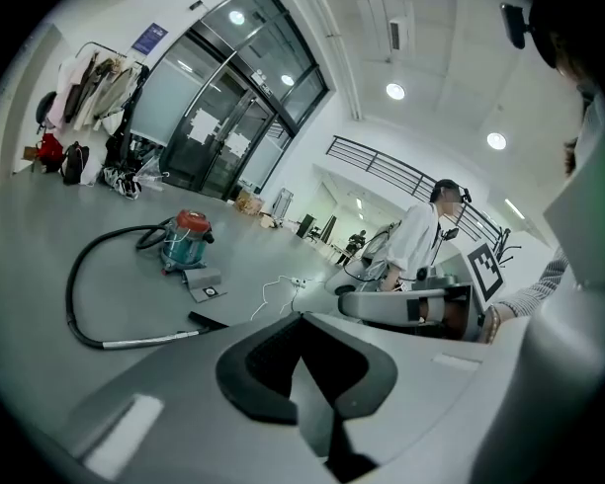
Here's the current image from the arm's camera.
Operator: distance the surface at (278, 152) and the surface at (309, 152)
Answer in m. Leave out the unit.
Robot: 1.11
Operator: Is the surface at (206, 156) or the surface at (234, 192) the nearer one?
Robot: surface at (206, 156)
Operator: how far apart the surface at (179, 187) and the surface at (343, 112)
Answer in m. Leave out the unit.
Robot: 5.65
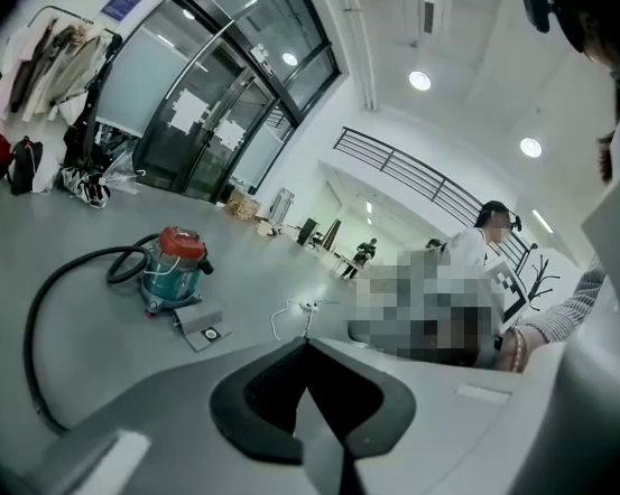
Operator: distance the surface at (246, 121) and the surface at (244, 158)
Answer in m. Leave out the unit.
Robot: 0.78
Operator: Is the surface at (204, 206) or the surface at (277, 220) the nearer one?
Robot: surface at (204, 206)
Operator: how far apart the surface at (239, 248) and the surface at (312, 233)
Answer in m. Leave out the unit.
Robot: 4.06
